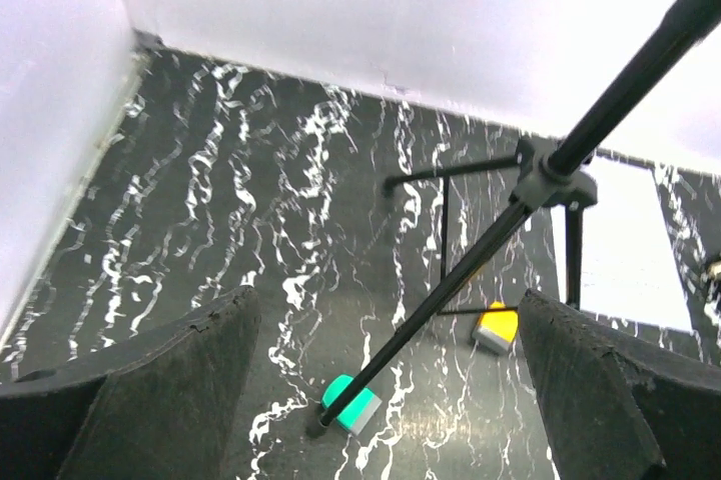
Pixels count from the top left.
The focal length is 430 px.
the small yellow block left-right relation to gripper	right
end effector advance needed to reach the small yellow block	6.6 inches
